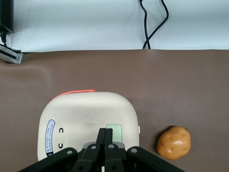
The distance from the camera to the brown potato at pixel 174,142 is 0.325 m.
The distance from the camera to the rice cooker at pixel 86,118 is 0.235 m.
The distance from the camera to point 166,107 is 0.402 m.
